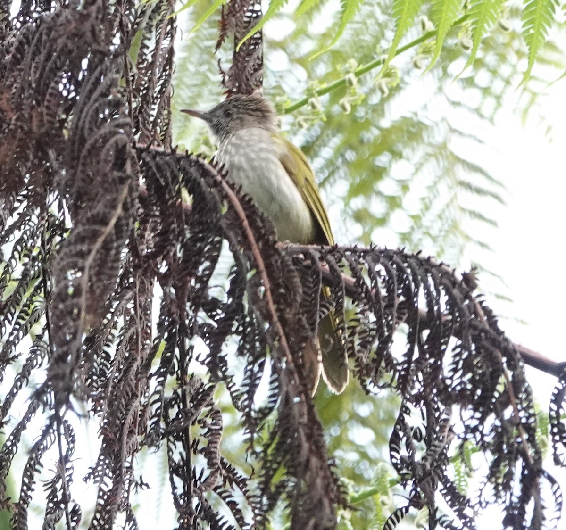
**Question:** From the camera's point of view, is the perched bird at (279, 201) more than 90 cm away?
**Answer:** no

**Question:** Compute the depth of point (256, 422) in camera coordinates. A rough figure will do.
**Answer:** Depth: 37 cm.

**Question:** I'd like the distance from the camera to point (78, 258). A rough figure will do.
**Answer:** Roughly 35 cm.

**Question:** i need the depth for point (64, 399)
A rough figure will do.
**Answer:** I'd estimate 35 cm.

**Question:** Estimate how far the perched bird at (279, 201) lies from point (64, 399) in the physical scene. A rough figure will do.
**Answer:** Straight line: 33 cm.

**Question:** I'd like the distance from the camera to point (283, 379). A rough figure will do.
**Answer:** Looks like 36 cm.

